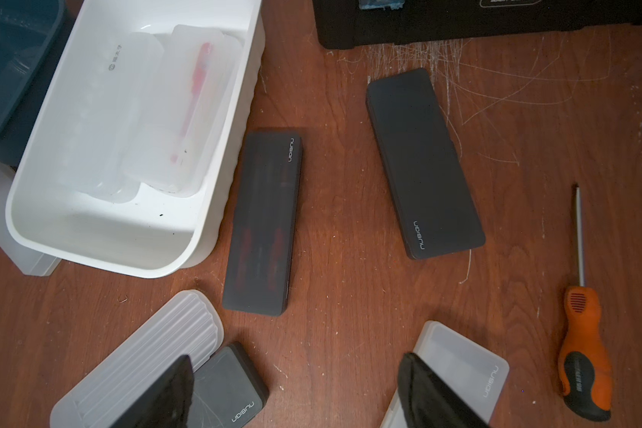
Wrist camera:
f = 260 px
Looking through the wrist camera, on which side of the gripper would you not find the red pen seen at (199, 78): left or right?
A) left
B) right

B) right

If the red pen seen at (199, 78) and the orange-handled screwdriver seen at (581, 347) were swept leftward together in the camera's view, which of the orange-handled screwdriver seen at (581, 347) or the red pen seen at (199, 78) would be at the back, liable to be bumped from behind?
A) the orange-handled screwdriver
B) the red pen

A) the orange-handled screwdriver

Assuming grippers parked at each side edge of the image and the closer one picks things up, will the right gripper pick up the orange-handled screwdriver seen at (581, 347)?
A) no
B) yes

B) yes

If this photo were cut into a left photo and a right photo, which one, left or right, would the white storage box seen at (103, 236) mostly fit into?
A) left
B) right

A) left

To reach the black toolbox seen at (460, 24) from the image centre, should the gripper move towards or away from the image's left edge?
A) towards
B) away from

B) away from

